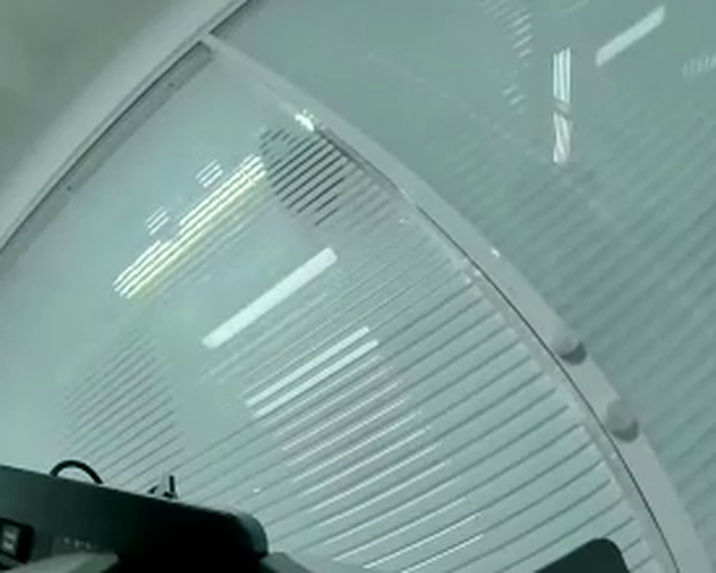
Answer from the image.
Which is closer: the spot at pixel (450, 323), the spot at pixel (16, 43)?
Between the spot at pixel (450, 323) and the spot at pixel (16, 43), the lens is nearest to the spot at pixel (450, 323).

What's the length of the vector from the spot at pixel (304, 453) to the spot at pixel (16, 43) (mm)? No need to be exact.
A straight line from the spot at pixel (304, 453) to the spot at pixel (16, 43) would be 2476 mm long.

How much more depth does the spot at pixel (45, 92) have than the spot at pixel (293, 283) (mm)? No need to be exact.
Taking the spot at pixel (293, 283) as the reference, the spot at pixel (45, 92) is farther away by 890 mm.

